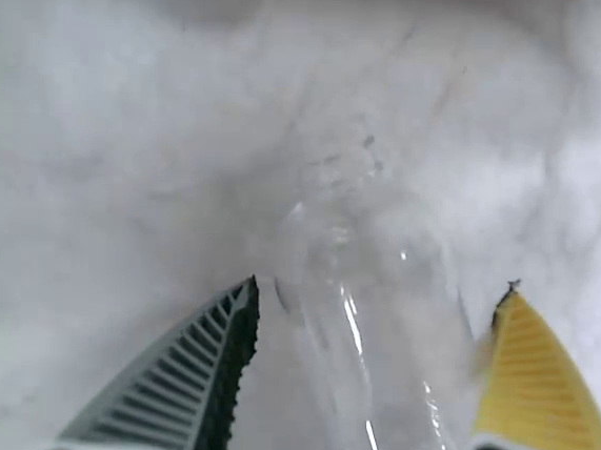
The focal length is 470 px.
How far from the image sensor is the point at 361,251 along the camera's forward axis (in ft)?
0.465

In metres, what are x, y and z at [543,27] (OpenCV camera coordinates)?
(0.069, -0.056, 0.135)

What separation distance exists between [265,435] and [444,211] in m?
0.088

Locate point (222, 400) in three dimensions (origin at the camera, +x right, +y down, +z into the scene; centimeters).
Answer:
(-1.6, 3.5, 9.5)

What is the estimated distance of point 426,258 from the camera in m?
0.146

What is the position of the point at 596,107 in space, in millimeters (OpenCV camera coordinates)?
(86, -34, 139)

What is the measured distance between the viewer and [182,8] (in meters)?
0.121

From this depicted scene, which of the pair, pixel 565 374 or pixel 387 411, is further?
pixel 387 411

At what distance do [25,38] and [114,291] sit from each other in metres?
0.069

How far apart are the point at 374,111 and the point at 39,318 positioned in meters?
0.110

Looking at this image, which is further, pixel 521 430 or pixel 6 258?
pixel 6 258

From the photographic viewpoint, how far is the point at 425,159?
0.141 meters

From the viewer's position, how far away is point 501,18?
13.4cm

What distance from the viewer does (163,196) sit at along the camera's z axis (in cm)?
13.0

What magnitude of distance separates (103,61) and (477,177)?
0.359 feet

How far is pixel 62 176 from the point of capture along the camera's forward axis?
0.126m

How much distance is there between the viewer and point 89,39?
12.0cm

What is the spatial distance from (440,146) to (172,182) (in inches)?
3.07

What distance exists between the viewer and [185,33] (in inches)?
4.84

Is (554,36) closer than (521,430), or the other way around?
(521,430)

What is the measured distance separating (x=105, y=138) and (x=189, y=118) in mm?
23
